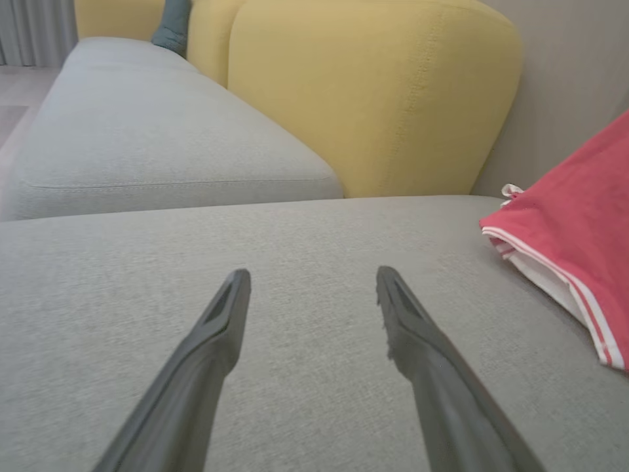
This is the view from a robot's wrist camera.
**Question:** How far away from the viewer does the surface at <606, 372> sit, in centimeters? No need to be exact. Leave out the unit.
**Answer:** 24

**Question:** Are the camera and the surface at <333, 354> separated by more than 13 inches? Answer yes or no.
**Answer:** No

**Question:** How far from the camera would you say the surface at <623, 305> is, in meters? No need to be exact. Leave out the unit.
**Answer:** 0.26

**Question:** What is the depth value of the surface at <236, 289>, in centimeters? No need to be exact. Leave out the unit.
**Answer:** 9

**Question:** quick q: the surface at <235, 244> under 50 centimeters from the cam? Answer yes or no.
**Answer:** Yes

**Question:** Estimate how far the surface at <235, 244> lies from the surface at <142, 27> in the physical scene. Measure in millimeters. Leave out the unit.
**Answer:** 2558

